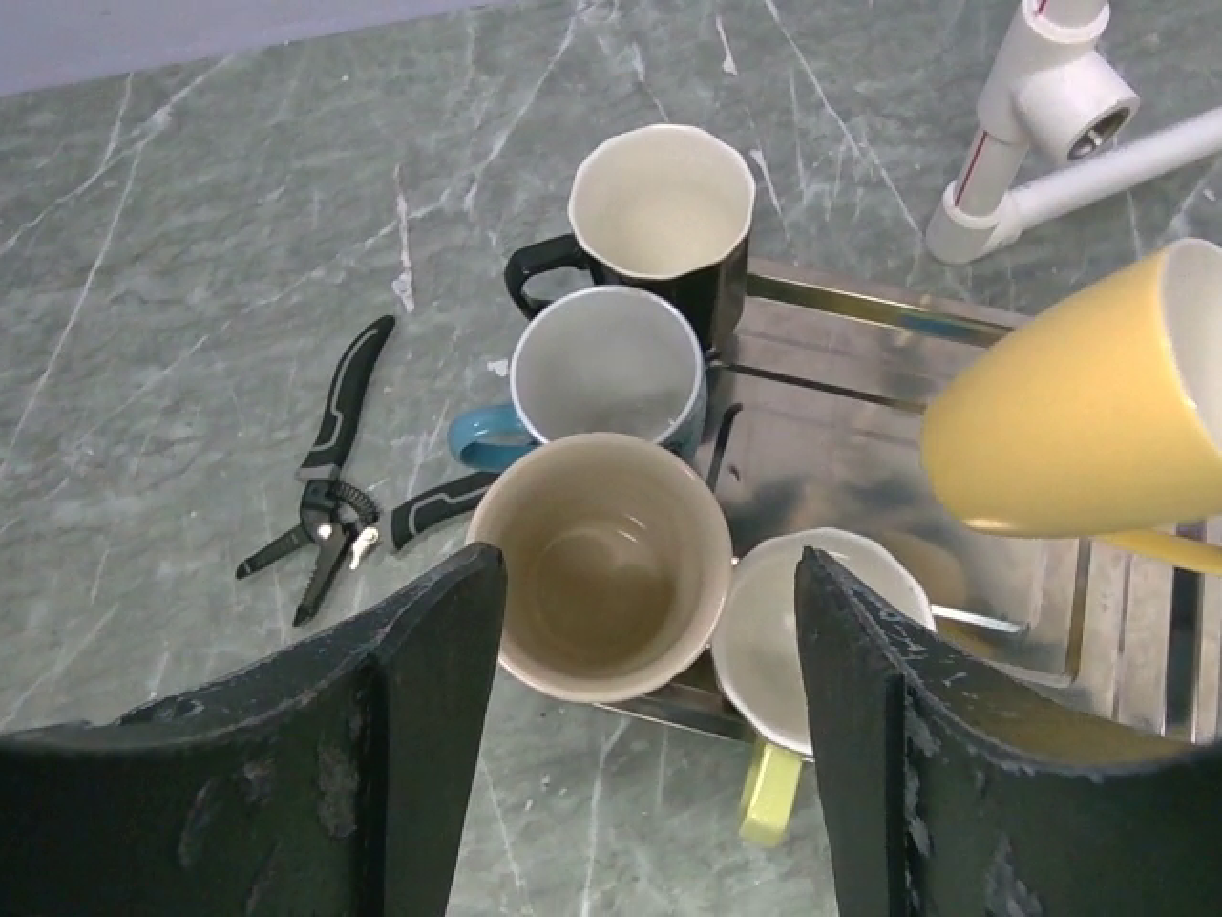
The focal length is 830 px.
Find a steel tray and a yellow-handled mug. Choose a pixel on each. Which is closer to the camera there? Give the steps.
Steel tray: at (848, 348), depth ≈ 46.5 cm
Yellow-handled mug: at (1125, 425), depth ≈ 22.4 cm
Compare the depths: 22.4 < 46.5
Closer: yellow-handled mug
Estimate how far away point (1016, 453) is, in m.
0.255
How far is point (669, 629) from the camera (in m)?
0.362
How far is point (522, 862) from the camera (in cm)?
38.4
